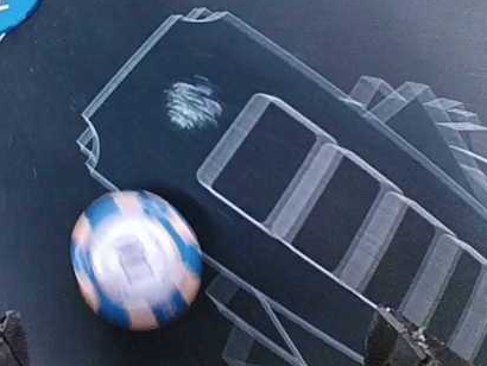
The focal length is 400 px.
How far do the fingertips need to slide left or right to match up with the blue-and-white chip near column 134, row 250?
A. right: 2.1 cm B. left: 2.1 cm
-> B.
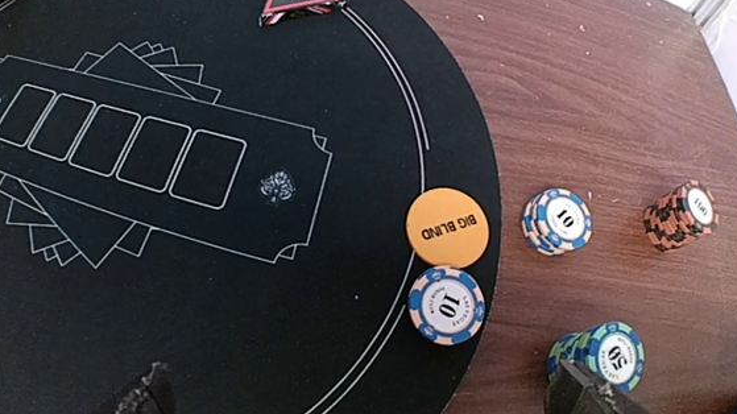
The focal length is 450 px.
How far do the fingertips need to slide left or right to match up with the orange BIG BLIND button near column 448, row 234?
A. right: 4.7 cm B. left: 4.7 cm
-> A.
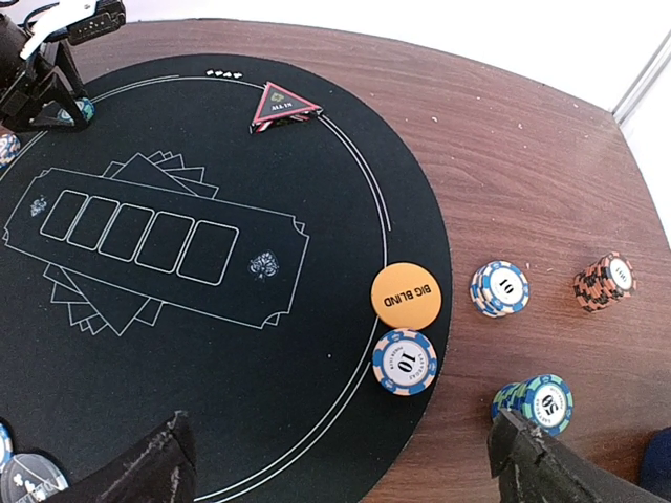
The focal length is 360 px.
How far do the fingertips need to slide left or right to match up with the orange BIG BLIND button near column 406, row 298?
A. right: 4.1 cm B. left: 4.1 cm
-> A.
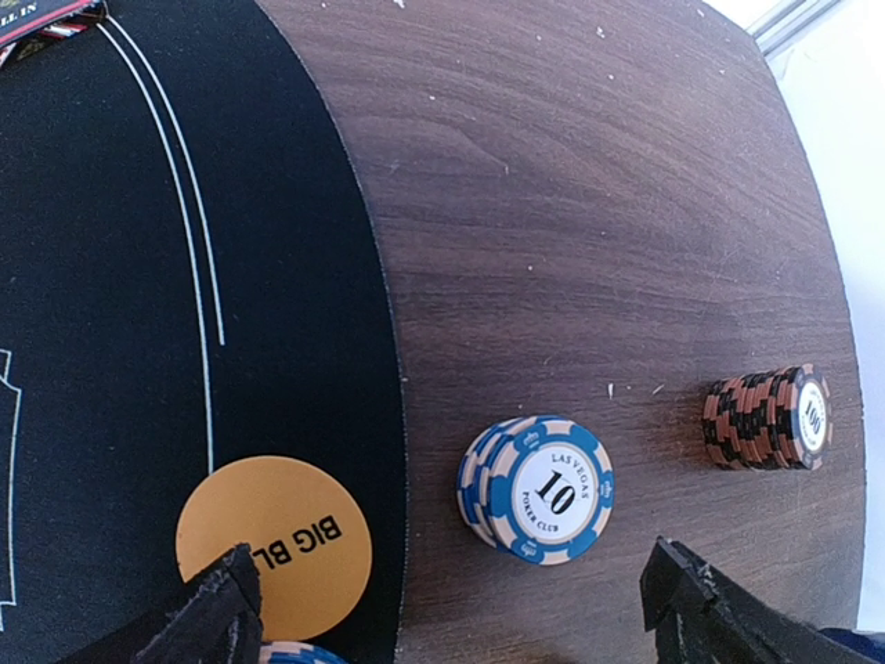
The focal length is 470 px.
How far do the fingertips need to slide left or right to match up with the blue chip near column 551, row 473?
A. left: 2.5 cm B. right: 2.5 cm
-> B.
